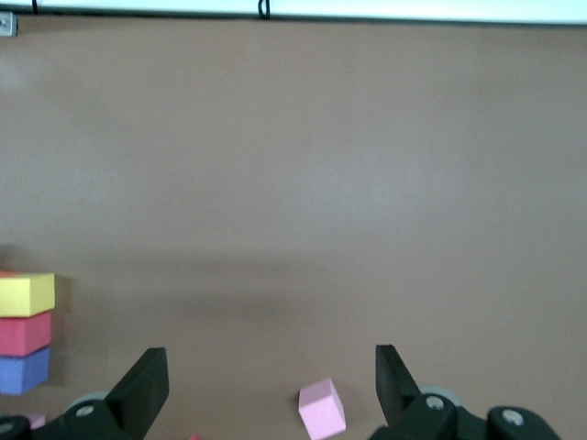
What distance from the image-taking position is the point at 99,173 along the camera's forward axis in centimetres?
64.7

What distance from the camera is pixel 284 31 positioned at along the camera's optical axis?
629 millimetres

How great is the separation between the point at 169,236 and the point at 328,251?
29.0 centimetres

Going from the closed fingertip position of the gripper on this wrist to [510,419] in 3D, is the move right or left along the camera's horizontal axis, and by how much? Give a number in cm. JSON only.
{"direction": "right", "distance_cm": 6.8}

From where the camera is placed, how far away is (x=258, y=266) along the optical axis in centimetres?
63.8

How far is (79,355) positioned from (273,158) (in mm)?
514

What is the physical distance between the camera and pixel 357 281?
0.63m

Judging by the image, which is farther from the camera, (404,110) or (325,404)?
(404,110)

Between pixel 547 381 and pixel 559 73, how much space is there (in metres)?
0.54

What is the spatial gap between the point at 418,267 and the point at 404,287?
4.4 cm

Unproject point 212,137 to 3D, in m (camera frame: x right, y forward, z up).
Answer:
(-0.150, 0.637, 0.150)

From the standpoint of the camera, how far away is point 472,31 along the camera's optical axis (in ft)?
2.02

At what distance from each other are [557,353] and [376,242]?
374 mm

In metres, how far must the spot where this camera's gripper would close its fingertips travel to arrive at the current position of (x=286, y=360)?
0.51

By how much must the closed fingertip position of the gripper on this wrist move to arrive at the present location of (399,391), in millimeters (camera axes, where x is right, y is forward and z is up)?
(45, -49, 4)

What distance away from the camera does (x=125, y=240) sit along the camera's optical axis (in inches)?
25.46

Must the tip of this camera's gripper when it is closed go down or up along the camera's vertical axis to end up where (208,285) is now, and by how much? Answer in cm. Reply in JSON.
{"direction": "down", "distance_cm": 5.6}

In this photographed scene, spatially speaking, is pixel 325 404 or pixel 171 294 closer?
pixel 325 404

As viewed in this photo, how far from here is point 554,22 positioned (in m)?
0.61

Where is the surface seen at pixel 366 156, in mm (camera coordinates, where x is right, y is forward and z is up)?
(125, 627, 115)

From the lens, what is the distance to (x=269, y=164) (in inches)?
24.95

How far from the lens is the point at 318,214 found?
63.1cm

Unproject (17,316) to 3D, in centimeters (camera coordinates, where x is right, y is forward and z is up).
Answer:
(-47.3, 59.8, -16.2)

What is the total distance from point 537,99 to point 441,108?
6.57 inches

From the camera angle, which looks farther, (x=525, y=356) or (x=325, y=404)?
(x=525, y=356)
